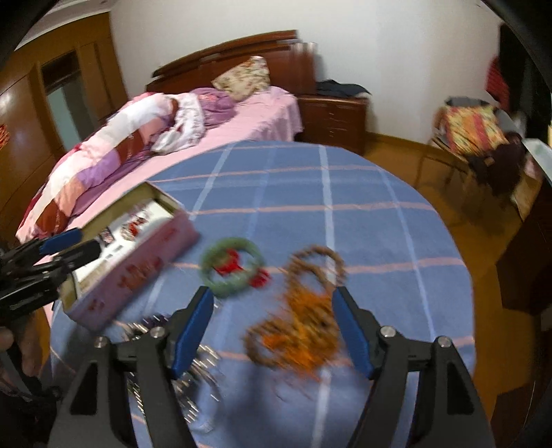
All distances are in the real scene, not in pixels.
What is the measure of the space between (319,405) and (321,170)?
0.976 feet

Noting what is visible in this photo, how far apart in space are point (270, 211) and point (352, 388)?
0.213 m

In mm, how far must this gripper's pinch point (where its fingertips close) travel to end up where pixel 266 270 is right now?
78

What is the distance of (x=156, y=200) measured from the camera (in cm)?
32.1

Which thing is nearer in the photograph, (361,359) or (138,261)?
(361,359)

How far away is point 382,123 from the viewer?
1.533m

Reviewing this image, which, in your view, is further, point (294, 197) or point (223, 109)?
point (223, 109)

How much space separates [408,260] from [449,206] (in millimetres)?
1327

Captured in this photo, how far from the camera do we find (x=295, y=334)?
144mm

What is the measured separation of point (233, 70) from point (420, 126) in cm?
171.2

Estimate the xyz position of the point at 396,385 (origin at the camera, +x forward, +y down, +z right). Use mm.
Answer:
(43, 46, 39)

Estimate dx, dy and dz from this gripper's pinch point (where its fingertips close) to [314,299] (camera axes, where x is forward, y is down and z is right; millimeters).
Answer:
(29, 14, 34)

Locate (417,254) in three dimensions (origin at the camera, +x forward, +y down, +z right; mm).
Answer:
(183, 19, 155)

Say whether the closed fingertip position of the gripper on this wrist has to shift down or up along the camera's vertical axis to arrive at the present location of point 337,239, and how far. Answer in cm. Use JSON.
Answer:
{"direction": "up", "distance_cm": 3.2}

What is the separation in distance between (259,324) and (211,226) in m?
0.144

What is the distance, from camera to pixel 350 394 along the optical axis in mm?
113

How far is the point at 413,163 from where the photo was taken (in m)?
1.354

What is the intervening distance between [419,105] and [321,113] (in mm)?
962

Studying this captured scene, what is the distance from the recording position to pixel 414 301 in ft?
0.494

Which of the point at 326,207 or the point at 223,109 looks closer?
the point at 326,207

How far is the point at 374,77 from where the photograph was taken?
4.093 ft

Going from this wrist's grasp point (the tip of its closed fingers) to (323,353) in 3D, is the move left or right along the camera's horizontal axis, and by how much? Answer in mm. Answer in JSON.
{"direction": "right", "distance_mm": 39}

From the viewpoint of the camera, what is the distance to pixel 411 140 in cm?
150.7

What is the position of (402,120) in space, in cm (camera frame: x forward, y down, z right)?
(141.7, -104.0, 119.5)

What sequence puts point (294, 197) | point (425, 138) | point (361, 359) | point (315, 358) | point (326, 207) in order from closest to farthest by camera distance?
point (361, 359), point (315, 358), point (326, 207), point (294, 197), point (425, 138)

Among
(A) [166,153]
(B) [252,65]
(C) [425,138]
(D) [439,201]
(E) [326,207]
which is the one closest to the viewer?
(E) [326,207]

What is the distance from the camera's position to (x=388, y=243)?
201 mm
